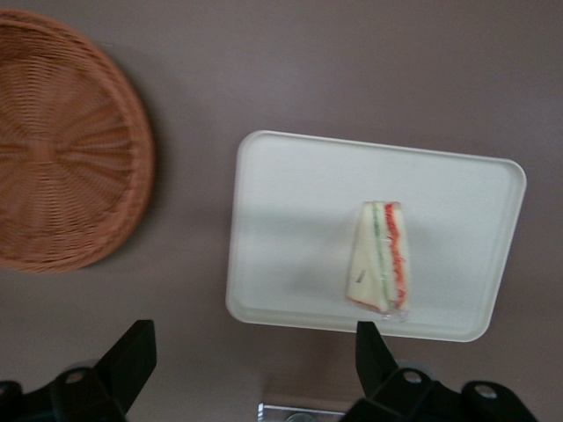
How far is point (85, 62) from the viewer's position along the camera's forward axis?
1.246 feet

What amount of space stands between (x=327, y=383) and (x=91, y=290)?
14.62 inches

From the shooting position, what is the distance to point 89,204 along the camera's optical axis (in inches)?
17.34

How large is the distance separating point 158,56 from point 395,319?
1.550 ft

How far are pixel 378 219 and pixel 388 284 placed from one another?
0.090m

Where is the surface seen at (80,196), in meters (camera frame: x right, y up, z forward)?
(-0.263, 0.025, 0.439)

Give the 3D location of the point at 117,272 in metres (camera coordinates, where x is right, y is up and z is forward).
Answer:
(-0.231, -0.080, 0.472)

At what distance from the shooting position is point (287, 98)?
1.399 ft

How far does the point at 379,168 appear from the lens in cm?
44.4

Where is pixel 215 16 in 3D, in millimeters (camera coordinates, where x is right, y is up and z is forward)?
(-81, 238, 405)

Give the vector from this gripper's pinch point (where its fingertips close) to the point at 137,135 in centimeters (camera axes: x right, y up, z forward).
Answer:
(-15.0, 14.1, 21.3)

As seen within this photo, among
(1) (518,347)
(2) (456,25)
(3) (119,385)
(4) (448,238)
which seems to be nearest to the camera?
(3) (119,385)

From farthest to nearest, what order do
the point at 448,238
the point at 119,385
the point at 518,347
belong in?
the point at 518,347 → the point at 448,238 → the point at 119,385

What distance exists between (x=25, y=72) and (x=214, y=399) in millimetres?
507

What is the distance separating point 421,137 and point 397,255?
157mm

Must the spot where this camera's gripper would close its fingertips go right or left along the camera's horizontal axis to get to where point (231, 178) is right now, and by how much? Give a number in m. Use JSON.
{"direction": "left", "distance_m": 0.056}

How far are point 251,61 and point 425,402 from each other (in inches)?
16.15

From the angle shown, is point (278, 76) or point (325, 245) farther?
point (325, 245)

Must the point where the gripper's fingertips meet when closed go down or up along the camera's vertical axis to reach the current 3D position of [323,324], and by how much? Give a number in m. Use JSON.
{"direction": "down", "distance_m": 0.105}

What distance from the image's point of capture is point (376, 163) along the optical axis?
1.452ft

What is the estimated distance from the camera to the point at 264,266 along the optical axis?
0.470 m

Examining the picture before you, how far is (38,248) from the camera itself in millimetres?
430

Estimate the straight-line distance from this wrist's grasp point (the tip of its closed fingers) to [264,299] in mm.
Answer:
324

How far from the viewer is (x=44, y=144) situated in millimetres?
422

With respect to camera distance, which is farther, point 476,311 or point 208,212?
point 476,311

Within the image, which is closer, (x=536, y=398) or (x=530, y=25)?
(x=530, y=25)

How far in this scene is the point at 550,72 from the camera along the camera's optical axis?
42.1cm
